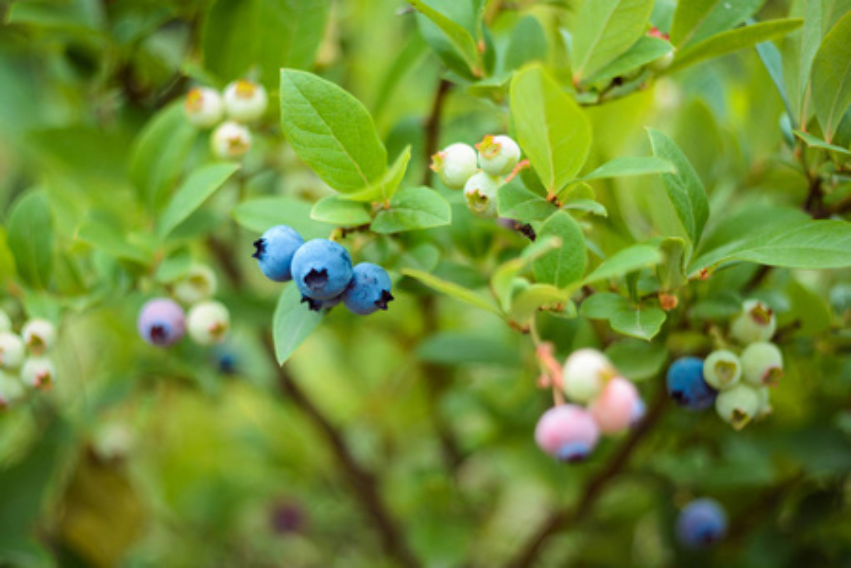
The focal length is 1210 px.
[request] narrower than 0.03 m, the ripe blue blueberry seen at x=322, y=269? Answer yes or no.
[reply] yes
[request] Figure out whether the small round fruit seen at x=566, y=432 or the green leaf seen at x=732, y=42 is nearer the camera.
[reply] the small round fruit
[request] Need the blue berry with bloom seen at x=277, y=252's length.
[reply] 0.012 m
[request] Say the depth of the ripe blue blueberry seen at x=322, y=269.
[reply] 0.255 m
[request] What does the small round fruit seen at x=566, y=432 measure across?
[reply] 0.012 m
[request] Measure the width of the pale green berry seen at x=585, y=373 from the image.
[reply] 0.011 m
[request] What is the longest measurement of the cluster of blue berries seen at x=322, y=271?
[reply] 0.032 m
